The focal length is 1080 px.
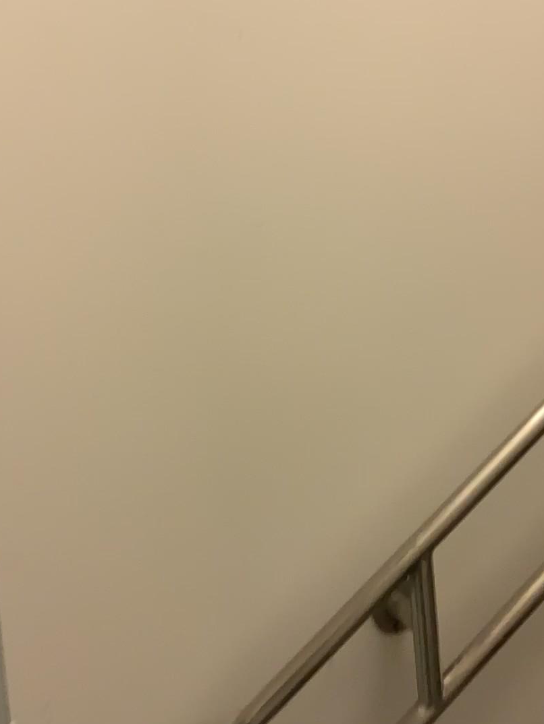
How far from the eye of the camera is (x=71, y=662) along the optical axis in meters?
1.33

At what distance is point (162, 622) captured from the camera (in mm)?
1374

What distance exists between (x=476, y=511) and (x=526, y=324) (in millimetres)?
275

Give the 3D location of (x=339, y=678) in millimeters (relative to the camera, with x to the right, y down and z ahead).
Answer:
(92, 429, 1481)

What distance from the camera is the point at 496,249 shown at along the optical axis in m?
1.51

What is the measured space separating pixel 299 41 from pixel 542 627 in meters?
0.91

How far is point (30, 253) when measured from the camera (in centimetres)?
127

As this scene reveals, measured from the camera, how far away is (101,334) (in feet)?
4.29

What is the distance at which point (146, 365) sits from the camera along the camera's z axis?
1.33 m

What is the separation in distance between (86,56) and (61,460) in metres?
0.48

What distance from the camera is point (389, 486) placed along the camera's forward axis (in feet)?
4.85

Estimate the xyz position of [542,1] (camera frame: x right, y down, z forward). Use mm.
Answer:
(379, -507, 1500)

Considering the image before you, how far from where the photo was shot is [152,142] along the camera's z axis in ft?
4.30

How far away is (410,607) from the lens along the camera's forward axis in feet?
4.72

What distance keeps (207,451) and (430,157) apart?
49 cm

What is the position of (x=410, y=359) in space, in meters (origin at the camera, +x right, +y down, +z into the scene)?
(0.19, 0.00, 1.47)

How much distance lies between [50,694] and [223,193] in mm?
645
